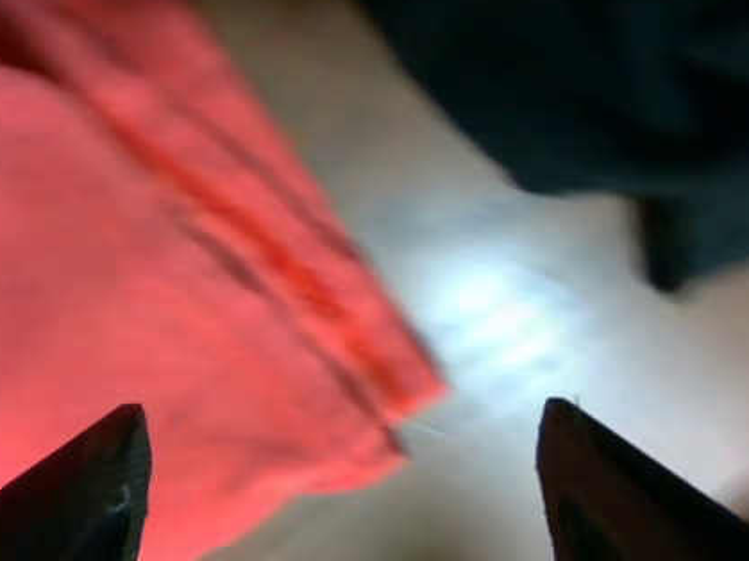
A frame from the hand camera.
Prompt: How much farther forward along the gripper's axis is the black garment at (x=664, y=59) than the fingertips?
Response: 6.5 centimetres

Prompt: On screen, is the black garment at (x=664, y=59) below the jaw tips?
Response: no

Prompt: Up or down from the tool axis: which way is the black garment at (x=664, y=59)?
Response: up

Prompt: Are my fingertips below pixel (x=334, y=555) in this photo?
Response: no

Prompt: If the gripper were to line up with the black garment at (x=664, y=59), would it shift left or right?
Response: right

